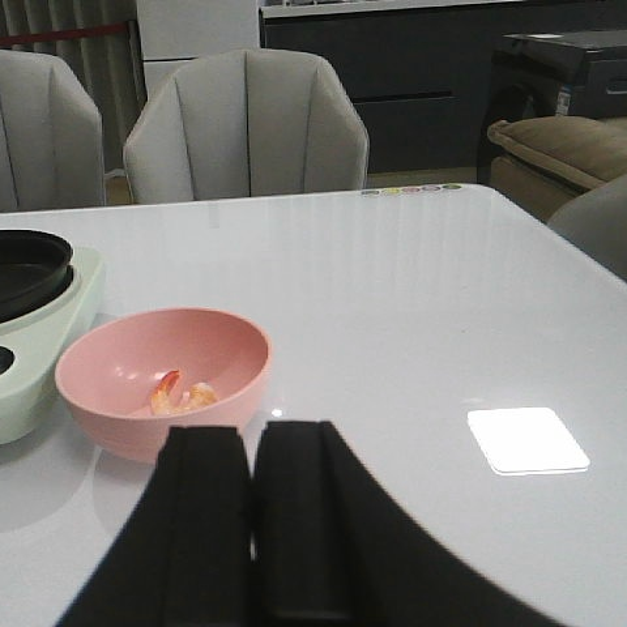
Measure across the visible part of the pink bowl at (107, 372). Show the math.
Real size ~ 12.7 cm
Opposite edges: (72, 413), (268, 341)
Apparent size = sqrt((268 - 72)**2 + (413 - 341)**2) = 209 px
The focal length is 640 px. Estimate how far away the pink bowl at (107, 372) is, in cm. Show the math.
Distance from the camera = focal length * real size / apparent size = 640 * 12.7 / 209 = 38.9 cm
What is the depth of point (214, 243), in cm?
74.2
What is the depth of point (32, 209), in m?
1.775
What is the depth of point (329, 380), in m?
0.468
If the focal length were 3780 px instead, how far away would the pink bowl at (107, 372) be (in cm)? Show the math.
Distance from the camera = focal length * real size / apparent size = 3780 * 12.7 / 209 = 229.7 cm
